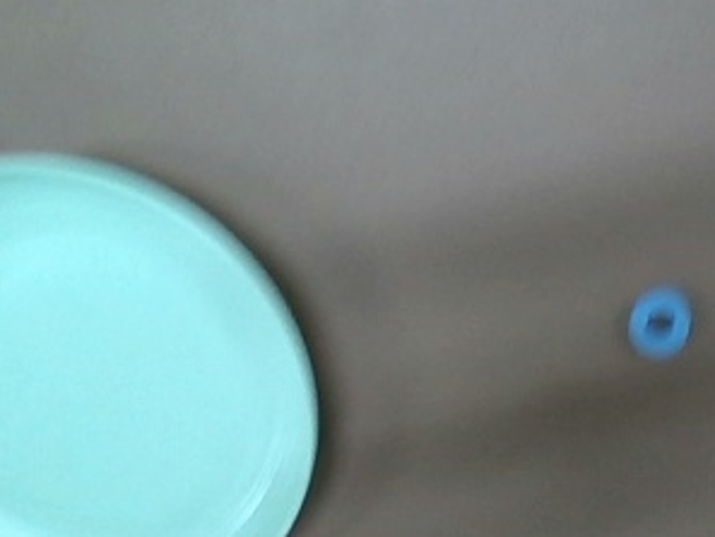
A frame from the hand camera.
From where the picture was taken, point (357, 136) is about 15 inches away.
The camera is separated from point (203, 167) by 15 inches.
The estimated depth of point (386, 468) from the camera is 16 inches.
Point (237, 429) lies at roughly 16 inches from the camera.
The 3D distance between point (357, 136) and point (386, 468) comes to 5 inches.
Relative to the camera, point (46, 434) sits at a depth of 16 inches.
